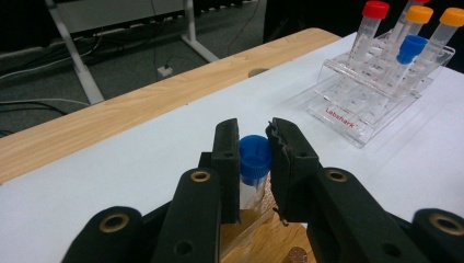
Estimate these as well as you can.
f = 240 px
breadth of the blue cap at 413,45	1.5 centimeters
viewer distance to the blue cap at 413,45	19.3 centimeters
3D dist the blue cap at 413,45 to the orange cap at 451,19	9.6 centimeters
